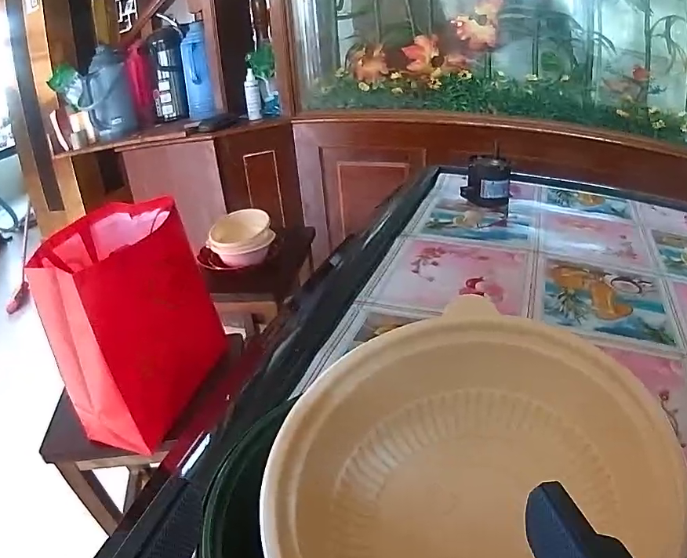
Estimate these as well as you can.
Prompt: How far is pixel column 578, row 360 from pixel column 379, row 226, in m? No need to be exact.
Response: 0.40 m

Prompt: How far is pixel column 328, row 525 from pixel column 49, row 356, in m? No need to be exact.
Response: 1.95 m

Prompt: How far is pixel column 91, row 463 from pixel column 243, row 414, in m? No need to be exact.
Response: 0.52 m

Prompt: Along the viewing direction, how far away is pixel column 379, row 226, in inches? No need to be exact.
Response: 22 in

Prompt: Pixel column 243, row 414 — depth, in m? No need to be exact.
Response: 0.30 m

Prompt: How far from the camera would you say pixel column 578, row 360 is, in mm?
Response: 167 mm

